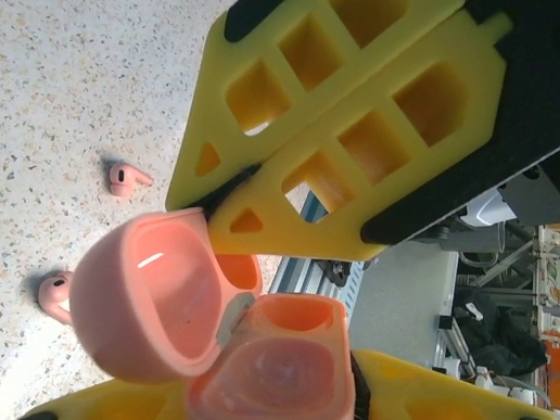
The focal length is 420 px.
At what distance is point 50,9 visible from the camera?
9.40 inches

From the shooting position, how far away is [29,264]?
0.733 ft

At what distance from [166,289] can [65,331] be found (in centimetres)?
21.2

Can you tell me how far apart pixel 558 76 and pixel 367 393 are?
0.184 ft

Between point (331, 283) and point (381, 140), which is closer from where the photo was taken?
point (381, 140)

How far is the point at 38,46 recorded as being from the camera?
9.16 inches

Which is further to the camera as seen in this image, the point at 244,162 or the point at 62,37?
the point at 62,37

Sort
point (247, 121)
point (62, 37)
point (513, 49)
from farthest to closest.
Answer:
1. point (62, 37)
2. point (247, 121)
3. point (513, 49)

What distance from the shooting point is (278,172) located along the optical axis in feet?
0.244

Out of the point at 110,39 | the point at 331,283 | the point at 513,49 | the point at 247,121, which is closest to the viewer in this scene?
the point at 513,49

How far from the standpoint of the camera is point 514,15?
0.201ft

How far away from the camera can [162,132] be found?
30.1cm

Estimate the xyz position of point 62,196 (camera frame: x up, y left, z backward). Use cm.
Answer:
(0.7, 12.4, -24.0)

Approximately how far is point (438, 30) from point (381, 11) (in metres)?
0.012

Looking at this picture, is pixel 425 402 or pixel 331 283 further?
pixel 331 283

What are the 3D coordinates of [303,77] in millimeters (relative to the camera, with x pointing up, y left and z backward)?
(26, -5, -82)

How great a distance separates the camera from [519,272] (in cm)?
336.0

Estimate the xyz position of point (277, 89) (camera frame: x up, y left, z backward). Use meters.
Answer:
(0.021, 0.000, -0.075)

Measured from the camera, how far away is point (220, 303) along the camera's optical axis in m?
0.070

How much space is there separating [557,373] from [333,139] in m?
3.637

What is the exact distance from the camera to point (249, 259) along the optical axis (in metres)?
0.088

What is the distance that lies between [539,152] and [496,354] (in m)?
1.611
